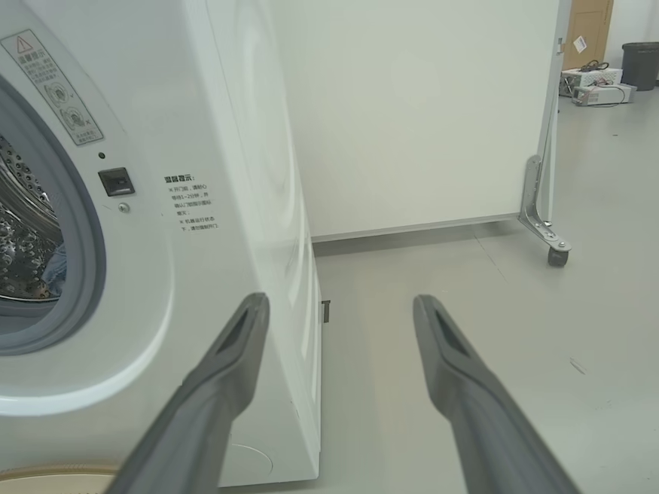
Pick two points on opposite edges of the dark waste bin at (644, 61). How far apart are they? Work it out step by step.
True size ≈ 27.9 cm
Edges: (644, 90), (645, 42)
Apparent size = √((645 − 644)² + (90 − 42)²) = 48 px
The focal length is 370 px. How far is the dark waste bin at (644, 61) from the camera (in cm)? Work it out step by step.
Distance = focal length × true size ÷ apparent size = 370 × 27.9 ÷ 48 = 215.1 cm
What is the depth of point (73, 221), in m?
0.313
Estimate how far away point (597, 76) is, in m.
2.183
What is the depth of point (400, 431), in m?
0.597
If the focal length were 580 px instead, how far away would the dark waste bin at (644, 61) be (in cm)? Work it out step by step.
Distance = focal length × true size ÷ apparent size = 580 × 27.9 ÷ 48 = 337.1 cm
